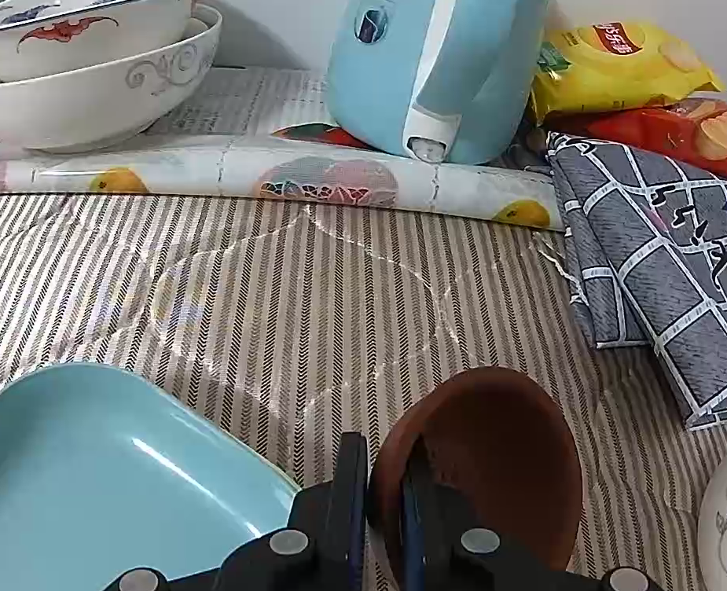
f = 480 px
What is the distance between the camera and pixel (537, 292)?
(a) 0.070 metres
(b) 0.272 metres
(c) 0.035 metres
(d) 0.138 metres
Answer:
(b)
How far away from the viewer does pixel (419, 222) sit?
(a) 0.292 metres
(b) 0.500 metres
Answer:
(a)
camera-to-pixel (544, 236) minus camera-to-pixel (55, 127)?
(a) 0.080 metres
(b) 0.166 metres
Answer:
(a)
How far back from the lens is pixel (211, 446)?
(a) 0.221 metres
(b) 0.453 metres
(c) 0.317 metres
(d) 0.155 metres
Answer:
(d)
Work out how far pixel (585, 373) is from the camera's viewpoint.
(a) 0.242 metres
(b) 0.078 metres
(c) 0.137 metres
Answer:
(a)
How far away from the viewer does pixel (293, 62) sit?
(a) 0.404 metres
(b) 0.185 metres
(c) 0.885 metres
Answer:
(a)
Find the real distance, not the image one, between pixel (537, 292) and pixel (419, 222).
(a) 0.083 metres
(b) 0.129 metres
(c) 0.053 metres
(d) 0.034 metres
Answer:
(a)
